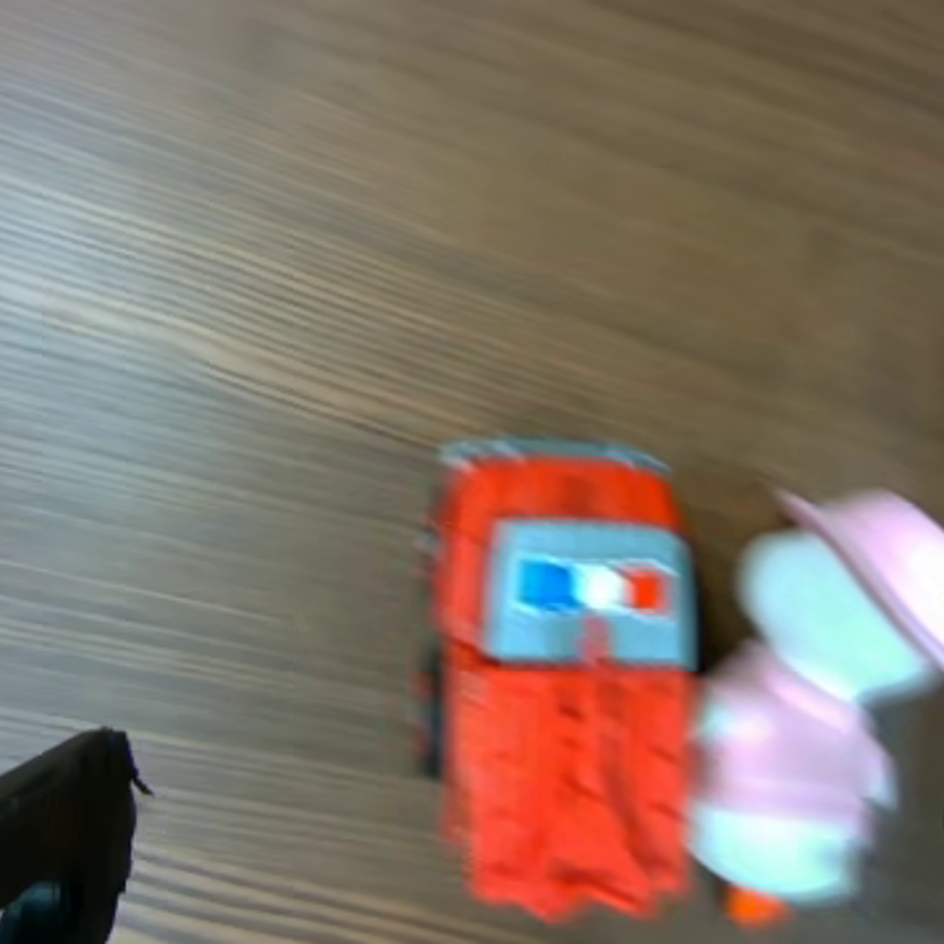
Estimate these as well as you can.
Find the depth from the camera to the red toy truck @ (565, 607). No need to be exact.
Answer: The distance between the lens and the red toy truck @ (565, 607) is 168 mm.
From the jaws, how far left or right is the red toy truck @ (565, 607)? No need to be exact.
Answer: The TCP must translate sideways to align with the red toy truck @ (565, 607), by 4 mm right.
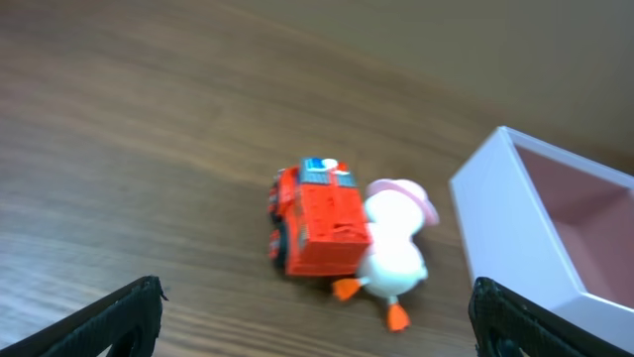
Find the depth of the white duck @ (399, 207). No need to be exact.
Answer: The distance between the lens and the white duck @ (399, 207) is 268 mm.
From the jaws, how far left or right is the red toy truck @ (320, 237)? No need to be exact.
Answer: The TCP must translate sideways to align with the red toy truck @ (320, 237), by 2 mm right.
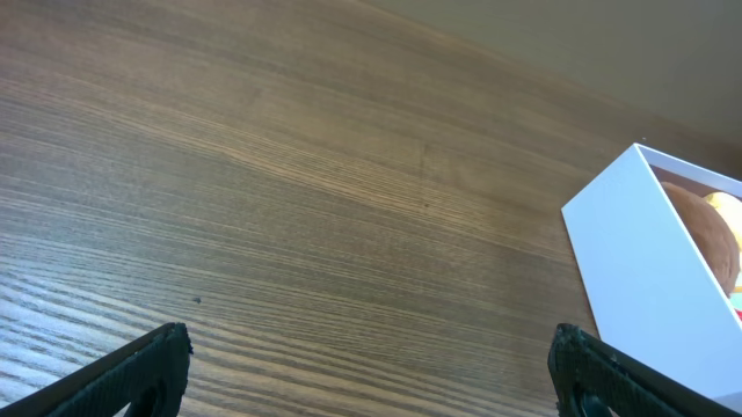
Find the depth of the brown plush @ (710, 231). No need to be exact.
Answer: The distance between the lens and the brown plush @ (710, 231) is 270 mm.
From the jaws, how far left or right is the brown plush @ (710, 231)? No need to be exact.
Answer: The TCP must translate sideways to align with the brown plush @ (710, 231), by 246 mm right.
